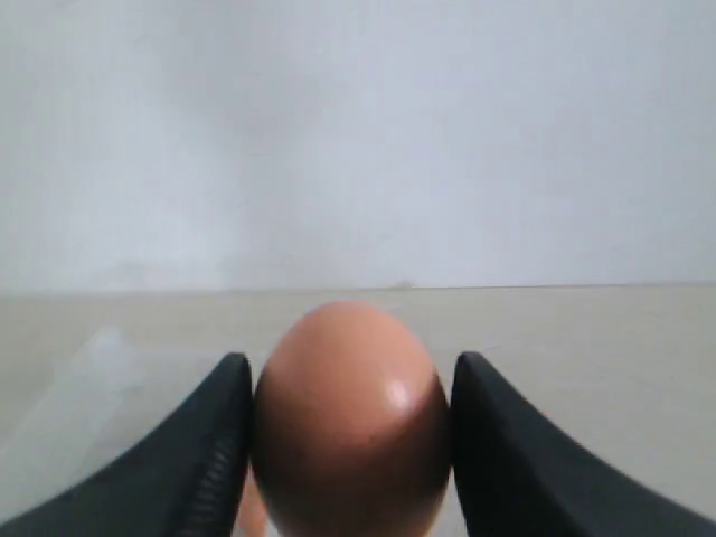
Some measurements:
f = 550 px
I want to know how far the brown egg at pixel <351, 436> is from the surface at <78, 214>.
Estimated: 613 mm.
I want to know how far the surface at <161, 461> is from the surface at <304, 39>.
Estimated: 421 mm.
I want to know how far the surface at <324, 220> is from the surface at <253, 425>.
Estimated: 444 mm.
